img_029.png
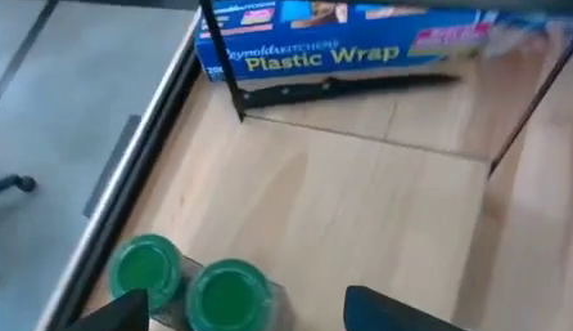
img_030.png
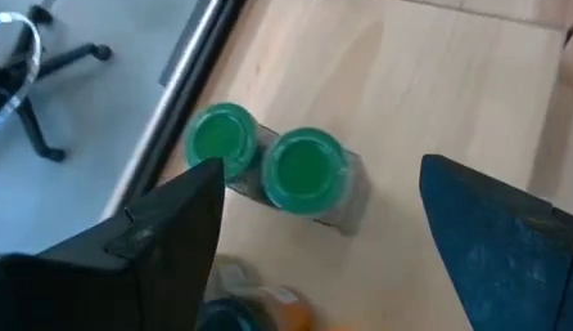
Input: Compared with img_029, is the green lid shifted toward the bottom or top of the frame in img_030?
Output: Top
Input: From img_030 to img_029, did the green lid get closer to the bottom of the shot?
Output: Yes
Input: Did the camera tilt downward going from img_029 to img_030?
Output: Yes
